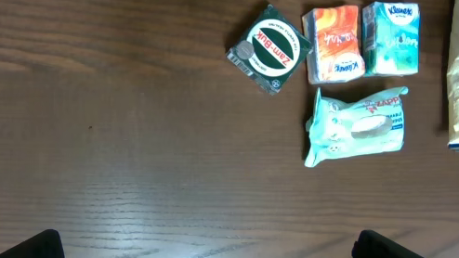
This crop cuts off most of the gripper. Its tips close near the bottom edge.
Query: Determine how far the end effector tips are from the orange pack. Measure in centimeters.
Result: Around 28.1 cm, I'd say.
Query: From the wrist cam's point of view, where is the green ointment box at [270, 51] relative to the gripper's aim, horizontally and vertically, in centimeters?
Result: 6.4 cm right and 2.1 cm up should do it.
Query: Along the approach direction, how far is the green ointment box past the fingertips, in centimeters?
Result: Looks like 23.3 cm.
